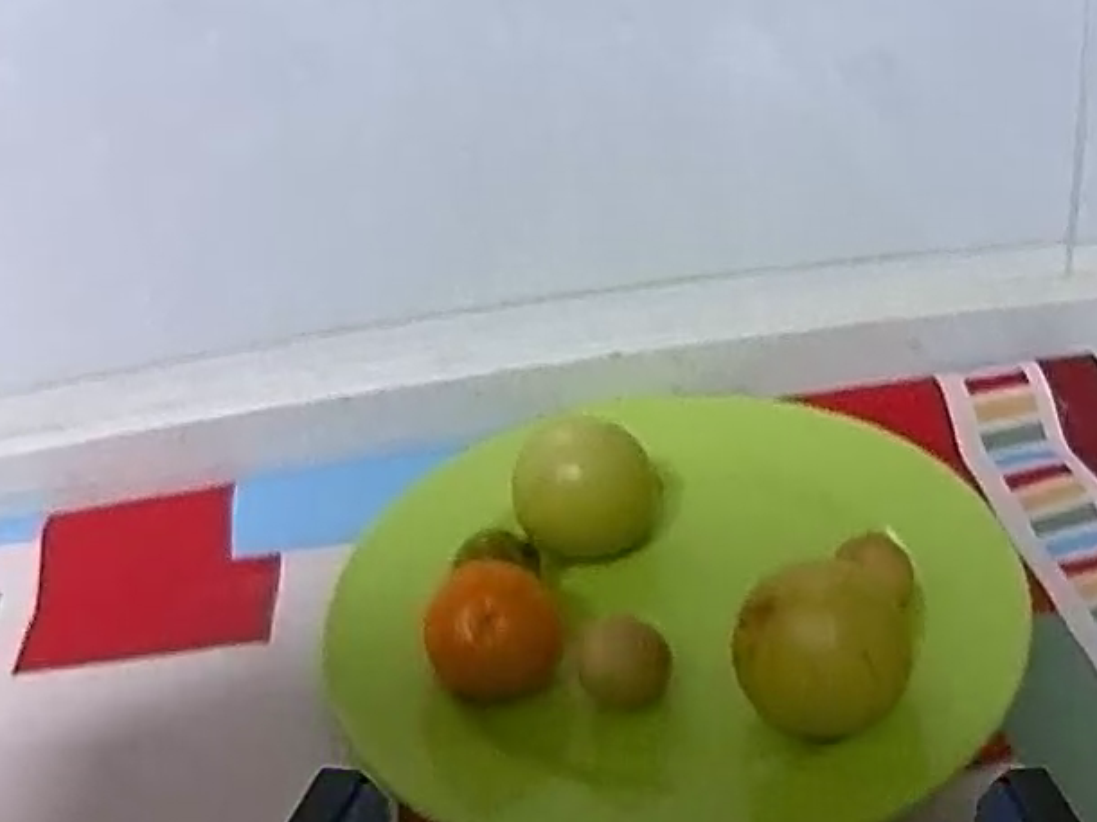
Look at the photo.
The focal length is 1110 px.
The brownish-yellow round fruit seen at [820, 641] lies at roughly 28cm from the camera.
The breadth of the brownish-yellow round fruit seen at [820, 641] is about 5cm.
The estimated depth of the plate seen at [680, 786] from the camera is 29cm.
